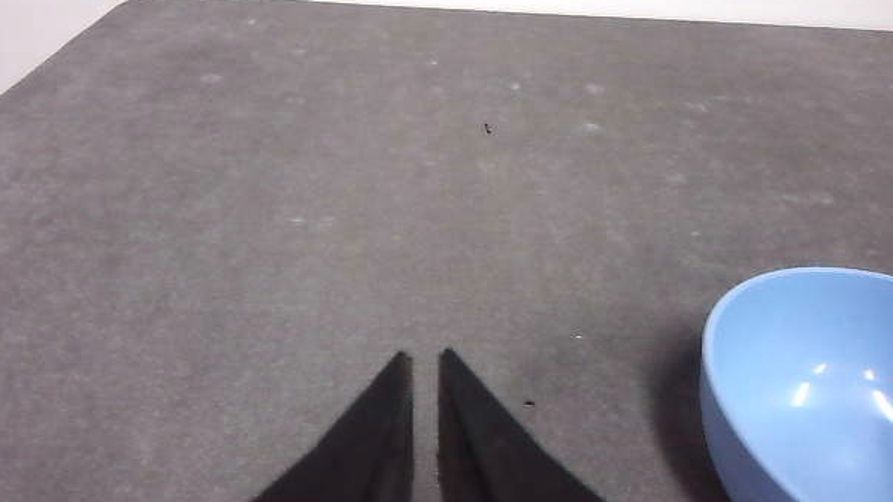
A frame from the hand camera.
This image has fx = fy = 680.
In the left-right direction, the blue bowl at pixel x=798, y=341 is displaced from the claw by 5.7 in to the right.
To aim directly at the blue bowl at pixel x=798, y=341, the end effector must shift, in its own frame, down.
